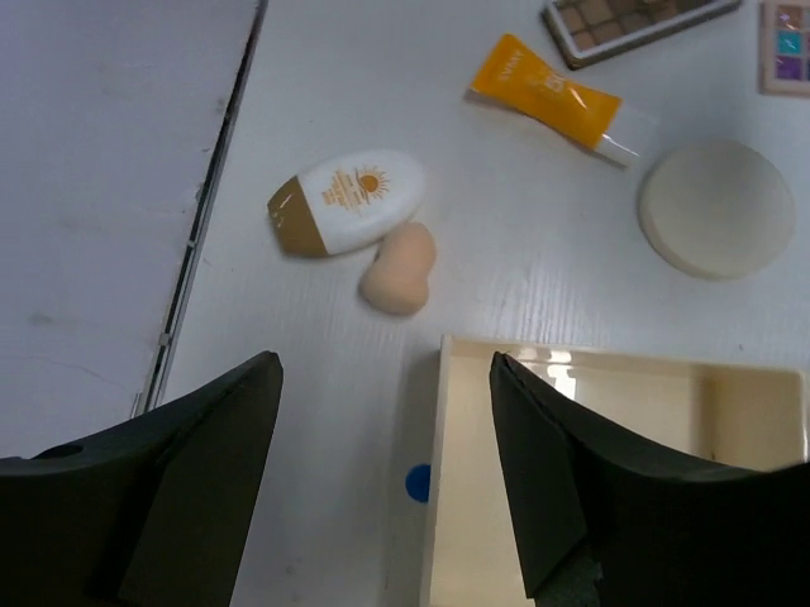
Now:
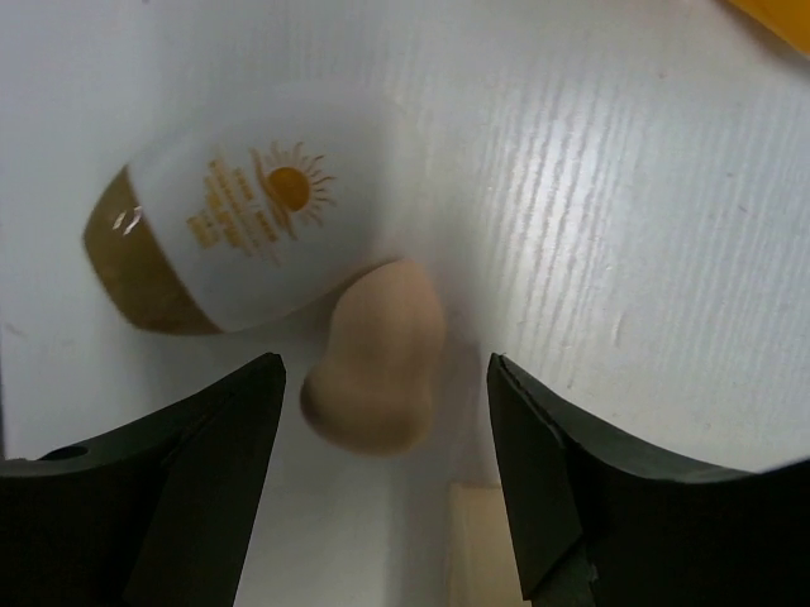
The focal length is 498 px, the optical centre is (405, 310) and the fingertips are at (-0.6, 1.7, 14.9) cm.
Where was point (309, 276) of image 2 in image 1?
[373, 223]
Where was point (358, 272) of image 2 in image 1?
[396, 226]
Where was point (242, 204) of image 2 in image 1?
[347, 187]
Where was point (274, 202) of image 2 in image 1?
[361, 188]
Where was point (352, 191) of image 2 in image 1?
[396, 187]
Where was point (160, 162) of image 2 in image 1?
[312, 172]
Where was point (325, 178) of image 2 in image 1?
[385, 180]
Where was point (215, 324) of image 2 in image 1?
[325, 246]
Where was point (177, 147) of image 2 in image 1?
[321, 167]
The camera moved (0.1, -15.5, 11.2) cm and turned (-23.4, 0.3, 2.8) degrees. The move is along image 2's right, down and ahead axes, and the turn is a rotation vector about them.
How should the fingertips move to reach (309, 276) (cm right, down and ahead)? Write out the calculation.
Same point in image 1: (373, 223)
Lens distortion: small
With the camera's turn undone = (373, 223) rotated by (23.4, -0.3, -2.8) degrees = (354, -15)
Parallax in y = -15 - 276 = -291 px
Pixels from centre = -15 - 310 = -325 px
Depth = (focal length * move down - pixels from centre * move ahead) / parallax = (498 * (-15.5) - (-325) * 11.2) / (-291) = (-7719 - (-3640)) / (-291) = -4079 / (-291) = 14.0 cm
Right of the camera = (x - centre x) * depth / focal length = (309 - 405) * 14.0 / 498 = -2.7 cm
Down from the camera = (y - centre y) * depth / focal length = (276 - 310) * 14.0 / 498 = -1.0 cm
Offset = (right, down, depth) - fingertips = (-2.7, -1.0, 14.0) - (-0.6, 1.7, 14.9) = (-2.1, -2.7, -0.9) cm
Between the fingers? no
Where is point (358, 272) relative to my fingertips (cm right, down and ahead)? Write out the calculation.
Same point in image 1: (396, 226)
Lens distortion: small
With the camera's turn undone = (396, 226) rotated by (23.4, -0.3, -2.8) degrees = (381, -12)
Parallax in y = -12 - 272 = -284 px
Pixels from centre = -12 - 310 = -322 px
Depth = (focal length * move down - pixels from centre * move ahead) / parallax = (498 * (-15.5) - (-322) * 11.2) / (-284) = (-7719 - (-3606.4)) / (-284) = -4112.6 / (-284) = 14.5 cm
Right of the camera = (x - centre x) * depth / focal length = (358 - 405) * 14.5 / 498 = -1.4 cm
Down from the camera = (y - centre y) * depth / focal length = (272 - 310) * 14.5 / 498 = -1.1 cm
Offset = (right, down, depth) - fingertips = (-1.4, -1.1, 14.5) - (-0.6, 1.7, 14.9) = (-0.8, -2.8, -0.4) cm
Between the fingers? no
